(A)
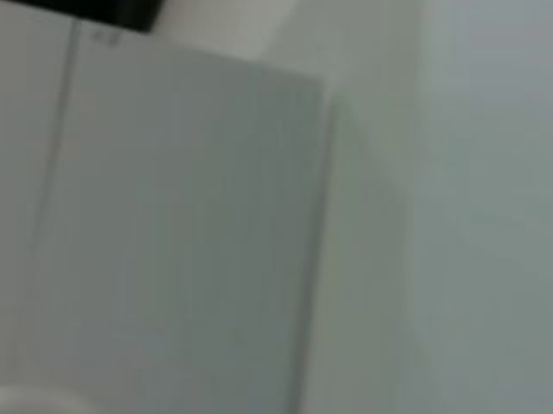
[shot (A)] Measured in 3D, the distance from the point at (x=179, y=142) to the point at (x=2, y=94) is 0.7ft.
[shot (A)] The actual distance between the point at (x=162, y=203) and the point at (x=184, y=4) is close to 3.9ft.
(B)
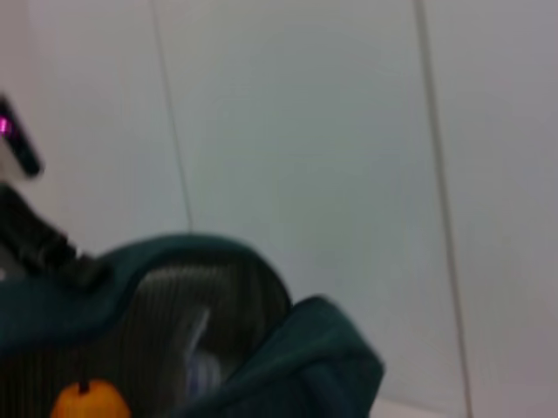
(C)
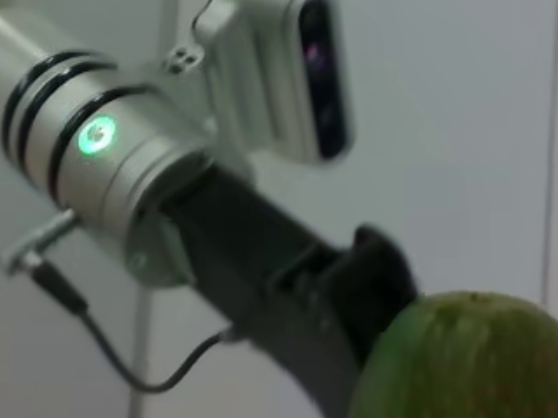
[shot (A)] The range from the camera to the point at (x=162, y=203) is 4.5ft.
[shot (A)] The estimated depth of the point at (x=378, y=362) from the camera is 3.5ft.
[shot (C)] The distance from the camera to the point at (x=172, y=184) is 1.2ft.
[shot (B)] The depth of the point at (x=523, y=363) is 1.4ft.
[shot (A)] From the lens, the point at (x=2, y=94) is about 4.5ft away.
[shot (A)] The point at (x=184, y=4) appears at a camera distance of 8.1ft.
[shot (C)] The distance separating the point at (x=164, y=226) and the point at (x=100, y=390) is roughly 2.9ft.
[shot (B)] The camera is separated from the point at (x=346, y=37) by 1.6ft.
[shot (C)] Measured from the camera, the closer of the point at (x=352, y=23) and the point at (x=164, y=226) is the point at (x=164, y=226).
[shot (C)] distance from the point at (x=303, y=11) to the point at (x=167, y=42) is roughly 2.9ft
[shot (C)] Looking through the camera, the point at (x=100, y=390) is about 4.0ft away.
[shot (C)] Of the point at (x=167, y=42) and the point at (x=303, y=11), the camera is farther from the point at (x=167, y=42).
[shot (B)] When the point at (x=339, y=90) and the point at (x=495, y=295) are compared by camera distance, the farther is the point at (x=339, y=90).
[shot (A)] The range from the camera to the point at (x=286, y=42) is 5.3ft.
